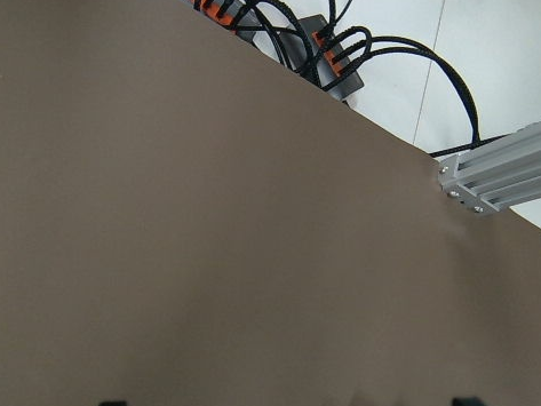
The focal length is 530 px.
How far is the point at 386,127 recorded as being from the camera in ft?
2.072

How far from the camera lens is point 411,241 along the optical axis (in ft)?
1.625

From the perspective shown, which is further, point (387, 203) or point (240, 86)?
point (387, 203)

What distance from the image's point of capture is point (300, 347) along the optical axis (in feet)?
1.309

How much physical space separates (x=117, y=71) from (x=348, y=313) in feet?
0.855

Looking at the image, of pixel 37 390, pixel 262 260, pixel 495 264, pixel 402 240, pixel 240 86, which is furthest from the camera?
pixel 495 264

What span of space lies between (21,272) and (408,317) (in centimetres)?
31.2

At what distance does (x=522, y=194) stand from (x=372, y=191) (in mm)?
142

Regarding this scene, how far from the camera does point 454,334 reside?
1.580 feet

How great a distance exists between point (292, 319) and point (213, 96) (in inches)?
7.38

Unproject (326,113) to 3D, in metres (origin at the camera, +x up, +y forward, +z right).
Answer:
(0.081, 0.487, 0.051)

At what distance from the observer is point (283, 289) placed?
0.409 meters

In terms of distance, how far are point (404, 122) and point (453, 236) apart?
181 millimetres

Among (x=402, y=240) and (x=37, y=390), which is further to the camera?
(x=402, y=240)

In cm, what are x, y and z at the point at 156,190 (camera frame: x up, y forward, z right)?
(0.9, 38.2, -8.3)

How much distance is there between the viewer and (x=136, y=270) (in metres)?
0.357

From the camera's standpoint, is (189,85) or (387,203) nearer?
(189,85)

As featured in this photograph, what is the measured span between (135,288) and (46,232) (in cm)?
6.8

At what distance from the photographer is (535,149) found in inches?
17.65

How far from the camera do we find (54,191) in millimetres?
345

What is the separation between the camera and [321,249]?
44.1 centimetres

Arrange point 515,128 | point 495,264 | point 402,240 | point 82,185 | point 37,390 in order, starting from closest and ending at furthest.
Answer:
point 37,390 < point 82,185 < point 402,240 < point 495,264 < point 515,128

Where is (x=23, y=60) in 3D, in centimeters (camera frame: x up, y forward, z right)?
(9.8, 35.9, -16.9)
